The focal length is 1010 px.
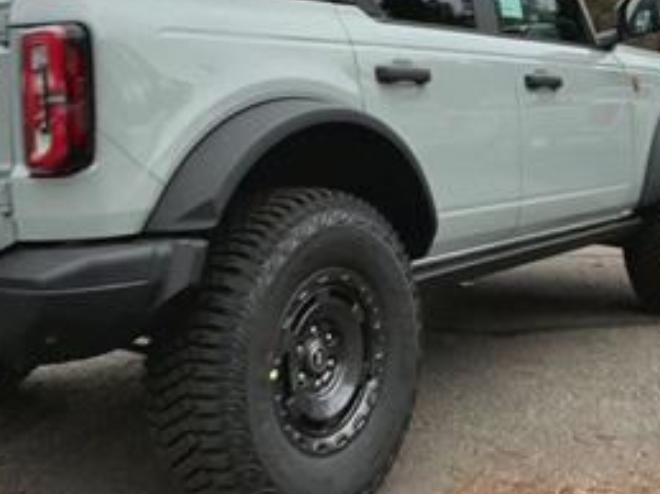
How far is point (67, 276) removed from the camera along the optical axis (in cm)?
223

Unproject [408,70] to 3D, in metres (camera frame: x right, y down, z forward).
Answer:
(0.25, -0.56, 3.22)

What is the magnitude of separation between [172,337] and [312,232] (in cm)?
47

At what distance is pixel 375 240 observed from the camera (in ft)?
9.42

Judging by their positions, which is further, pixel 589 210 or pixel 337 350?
pixel 589 210

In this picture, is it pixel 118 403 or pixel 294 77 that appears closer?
pixel 294 77

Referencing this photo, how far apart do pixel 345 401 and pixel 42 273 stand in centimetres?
102

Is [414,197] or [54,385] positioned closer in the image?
[414,197]

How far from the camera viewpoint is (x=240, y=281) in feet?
8.14

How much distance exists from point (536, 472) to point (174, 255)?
145cm

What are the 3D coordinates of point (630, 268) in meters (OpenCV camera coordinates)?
(1.44, 0.10, 5.13)

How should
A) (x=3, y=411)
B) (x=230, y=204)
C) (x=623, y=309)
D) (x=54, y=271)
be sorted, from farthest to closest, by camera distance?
(x=623, y=309)
(x=3, y=411)
(x=230, y=204)
(x=54, y=271)

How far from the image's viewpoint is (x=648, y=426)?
11.8 ft

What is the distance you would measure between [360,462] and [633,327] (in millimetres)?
2611

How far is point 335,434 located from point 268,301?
1.65ft

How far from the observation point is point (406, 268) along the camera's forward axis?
118 inches

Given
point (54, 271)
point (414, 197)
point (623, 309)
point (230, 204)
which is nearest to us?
point (54, 271)

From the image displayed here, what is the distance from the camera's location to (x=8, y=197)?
233 centimetres

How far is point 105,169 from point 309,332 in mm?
791

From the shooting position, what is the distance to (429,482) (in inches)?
124

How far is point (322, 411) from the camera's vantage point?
2806mm

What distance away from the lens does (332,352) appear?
114 inches

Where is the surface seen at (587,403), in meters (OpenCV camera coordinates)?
(0.92, 0.56, 3.85)
